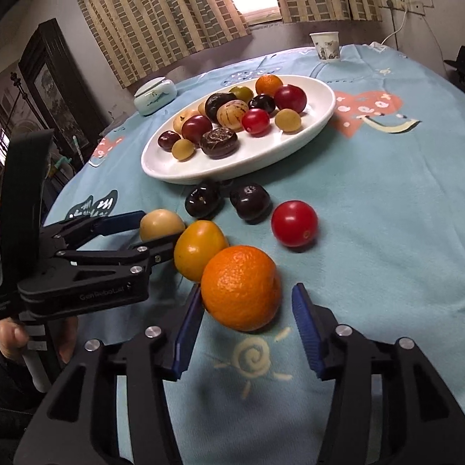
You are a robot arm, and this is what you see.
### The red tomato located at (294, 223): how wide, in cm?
2.9

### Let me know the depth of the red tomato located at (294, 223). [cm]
12.8

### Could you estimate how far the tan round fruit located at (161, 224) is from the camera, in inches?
6.3

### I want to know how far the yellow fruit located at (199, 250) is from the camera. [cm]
13.4

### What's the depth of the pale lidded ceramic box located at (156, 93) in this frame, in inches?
18.9

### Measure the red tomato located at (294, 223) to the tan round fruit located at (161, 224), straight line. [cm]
10.0

